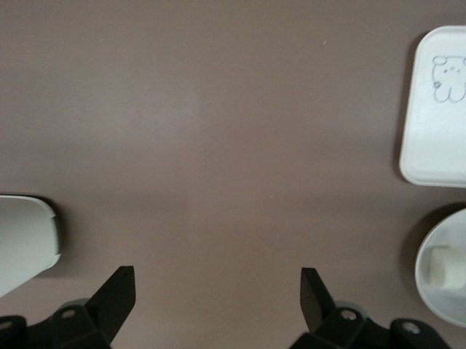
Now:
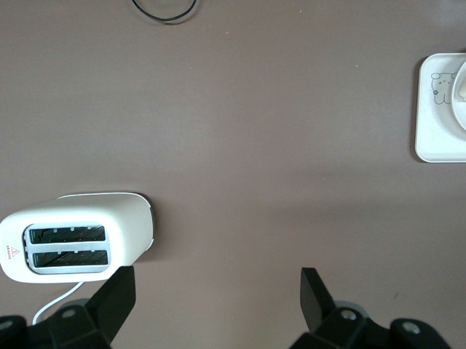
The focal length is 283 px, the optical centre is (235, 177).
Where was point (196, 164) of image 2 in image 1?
[110, 166]
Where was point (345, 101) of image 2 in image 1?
[305, 92]
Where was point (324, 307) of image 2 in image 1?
on the gripper
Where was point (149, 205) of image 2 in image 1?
[52, 213]
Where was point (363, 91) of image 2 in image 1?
[332, 78]
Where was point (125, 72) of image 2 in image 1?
[18, 42]
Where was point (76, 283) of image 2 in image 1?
out of view
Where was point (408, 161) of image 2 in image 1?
[388, 179]
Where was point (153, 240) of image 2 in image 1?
[59, 255]
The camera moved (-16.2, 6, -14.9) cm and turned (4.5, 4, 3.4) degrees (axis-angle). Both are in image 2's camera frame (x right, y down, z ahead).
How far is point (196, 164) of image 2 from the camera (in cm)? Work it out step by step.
Same point in image 1: (110, 166)
Lens distortion: small
Corrected for the turn = (110, 166) rotated by (-4.5, -4, -3.4) degrees = (86, 197)
Parallax in x = 86 - 196 = -110 px
Pixels from centre = 86 - 235 = -149 px
Depth = (focal length · move right - pixels from centre · move ahead) / parallax = (283 · (-16.2) - (-149) · (-14.9)) / (-110) = (-4584.6 - 2220.1) / (-110) = -6804.7 / (-110) = 61.9 cm
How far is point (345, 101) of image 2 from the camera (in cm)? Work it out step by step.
Same point in image 1: (305, 92)
Lens distortion: small
Corrected for the turn = (305, 92) rotated by (-4.5, -4, -3.4) degrees = (279, 113)
Parallax in x = 279 - 345 = -66 px
Pixels from centre = 279 - 235 = 44 px
Depth = (focal length · move right - pixels from centre · move ahead) / parallax = (283 · (-16.2) - 44 · (-14.9)) / (-66) = (-4584.6 - (-655.6)) / (-66) = -3929 / (-66) = 59.5 cm
